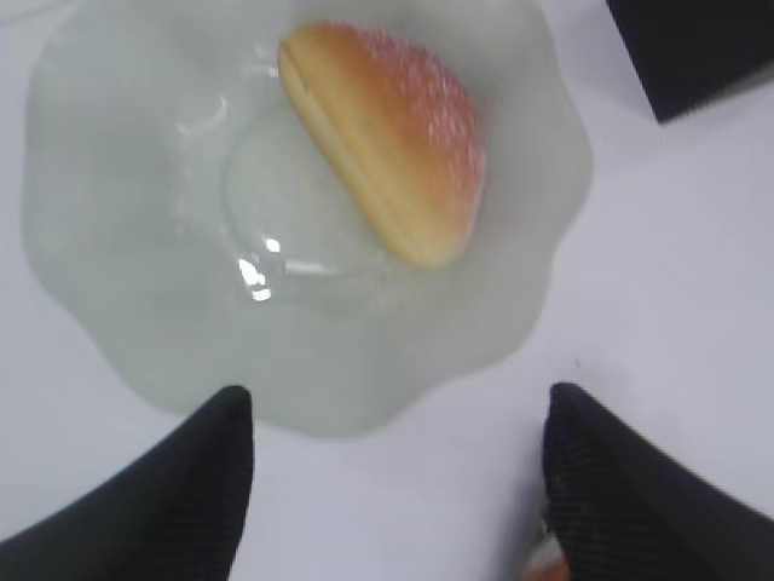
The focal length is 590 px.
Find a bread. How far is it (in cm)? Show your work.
Position in the image: (387, 138)
Edges: (335, 170), (462, 87)
Apparent span = √((462 − 335)² + (170 − 87)²) = 152 px
Real span ≈ 6.0 cm
Depth = focal length × real span / apparent span = 590 × 6.0 / 152 = 23.3 cm
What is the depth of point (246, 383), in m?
0.281
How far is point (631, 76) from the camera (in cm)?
28.9
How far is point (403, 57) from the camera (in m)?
0.227
